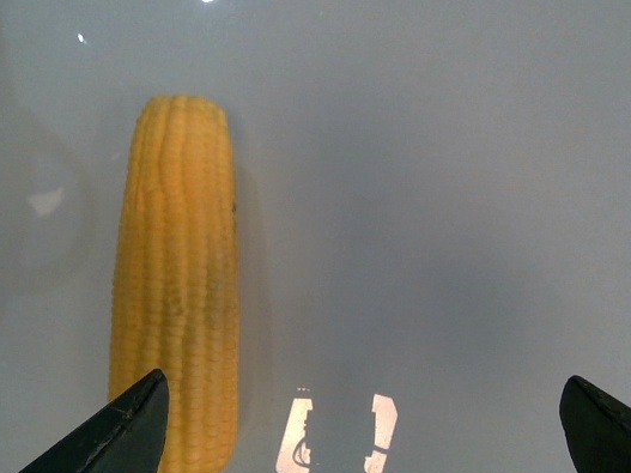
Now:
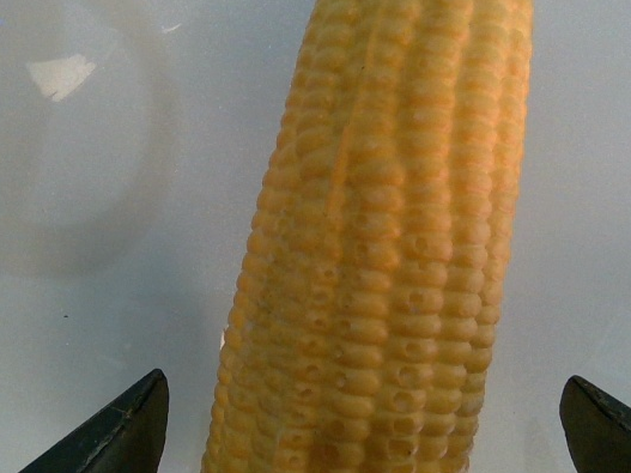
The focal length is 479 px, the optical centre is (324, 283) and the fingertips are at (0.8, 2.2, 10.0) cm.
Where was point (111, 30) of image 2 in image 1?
[69, 172]
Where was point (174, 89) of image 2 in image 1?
[95, 203]
